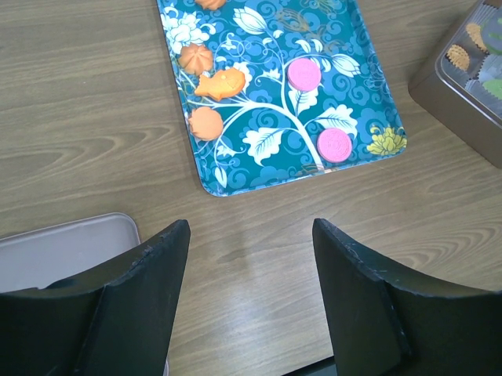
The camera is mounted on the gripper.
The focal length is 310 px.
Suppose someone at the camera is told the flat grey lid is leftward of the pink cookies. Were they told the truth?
yes
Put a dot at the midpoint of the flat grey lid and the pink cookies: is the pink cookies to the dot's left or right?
right
